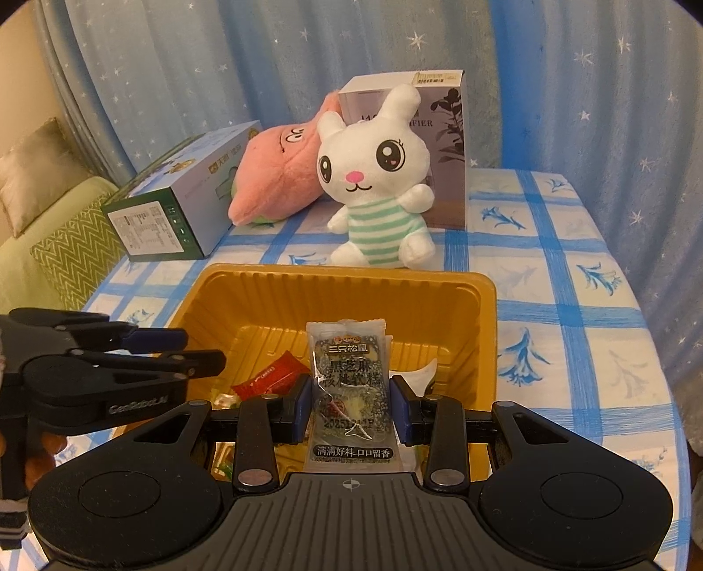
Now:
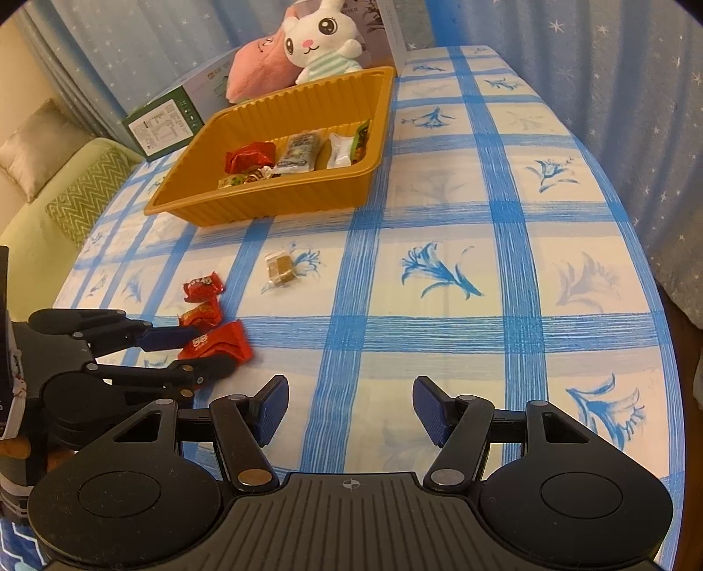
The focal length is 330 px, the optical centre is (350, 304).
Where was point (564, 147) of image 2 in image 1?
[662, 428]
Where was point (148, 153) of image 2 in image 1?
[131, 252]
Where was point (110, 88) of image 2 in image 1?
[114, 125]
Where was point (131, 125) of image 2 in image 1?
[110, 215]
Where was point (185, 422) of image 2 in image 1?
on the gripper
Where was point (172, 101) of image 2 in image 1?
[157, 204]
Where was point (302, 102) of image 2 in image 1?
[340, 298]
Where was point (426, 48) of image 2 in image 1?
[491, 169]
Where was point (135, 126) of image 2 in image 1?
[116, 218]
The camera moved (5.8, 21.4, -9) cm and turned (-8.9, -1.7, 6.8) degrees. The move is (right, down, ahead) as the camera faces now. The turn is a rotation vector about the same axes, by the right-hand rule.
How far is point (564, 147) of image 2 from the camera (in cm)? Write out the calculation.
Match in image 1: (662, 428)
Lens distortion: too large to triangulate
Depth ≈ 26.4 cm
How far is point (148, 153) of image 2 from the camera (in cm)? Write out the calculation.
Match in image 1: (131, 252)
Lens distortion: too large to triangulate
Depth ≈ 57.2 cm
